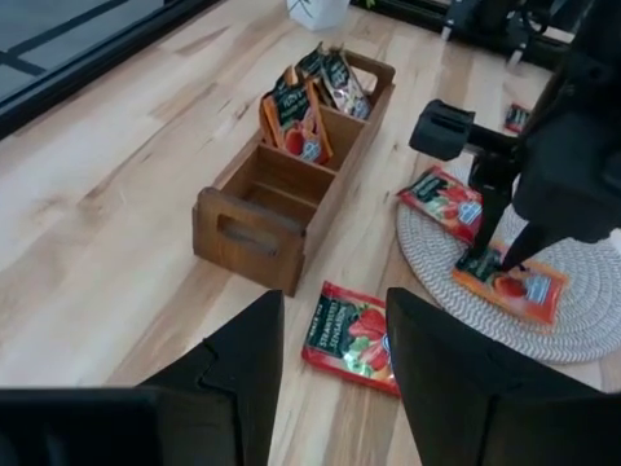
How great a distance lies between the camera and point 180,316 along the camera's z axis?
26.4 cm

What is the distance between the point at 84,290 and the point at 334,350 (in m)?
0.163

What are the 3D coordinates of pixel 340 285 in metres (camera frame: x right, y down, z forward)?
(0.022, 0.038, 0.303)

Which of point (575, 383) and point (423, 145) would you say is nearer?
point (575, 383)

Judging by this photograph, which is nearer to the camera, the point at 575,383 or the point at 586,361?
the point at 575,383

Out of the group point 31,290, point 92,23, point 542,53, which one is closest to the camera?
point 31,290

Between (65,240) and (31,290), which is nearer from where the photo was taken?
(31,290)

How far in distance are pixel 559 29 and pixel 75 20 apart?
88.82 inches

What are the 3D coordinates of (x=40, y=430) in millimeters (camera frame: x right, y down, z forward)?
(-23, 17, 34)

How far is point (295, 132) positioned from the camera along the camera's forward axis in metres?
0.333

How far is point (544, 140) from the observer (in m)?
0.228

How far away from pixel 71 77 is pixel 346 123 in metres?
0.259

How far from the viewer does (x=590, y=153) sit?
213mm

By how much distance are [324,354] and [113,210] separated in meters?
0.187

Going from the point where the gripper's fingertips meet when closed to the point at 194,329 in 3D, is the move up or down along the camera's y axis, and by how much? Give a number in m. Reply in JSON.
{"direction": "down", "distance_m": 0.040}

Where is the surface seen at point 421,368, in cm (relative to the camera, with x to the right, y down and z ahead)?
(2.2, 2.7, 8.3)

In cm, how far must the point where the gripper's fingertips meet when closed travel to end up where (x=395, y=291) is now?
1.6

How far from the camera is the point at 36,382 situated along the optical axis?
0.222 metres

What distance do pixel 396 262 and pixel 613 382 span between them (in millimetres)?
168

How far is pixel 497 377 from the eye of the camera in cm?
6.2

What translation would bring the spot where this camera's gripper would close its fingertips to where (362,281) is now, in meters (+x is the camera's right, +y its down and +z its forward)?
(0.031, 0.015, 0.199)

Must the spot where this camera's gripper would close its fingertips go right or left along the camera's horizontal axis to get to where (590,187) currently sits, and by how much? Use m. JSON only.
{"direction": "right", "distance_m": 0.128}

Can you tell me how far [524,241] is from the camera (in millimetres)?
303

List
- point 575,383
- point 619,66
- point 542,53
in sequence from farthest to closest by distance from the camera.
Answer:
1. point 542,53
2. point 619,66
3. point 575,383

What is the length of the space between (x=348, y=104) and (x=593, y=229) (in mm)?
229

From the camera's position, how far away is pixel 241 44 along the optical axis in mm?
514

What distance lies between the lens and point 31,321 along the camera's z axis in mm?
243
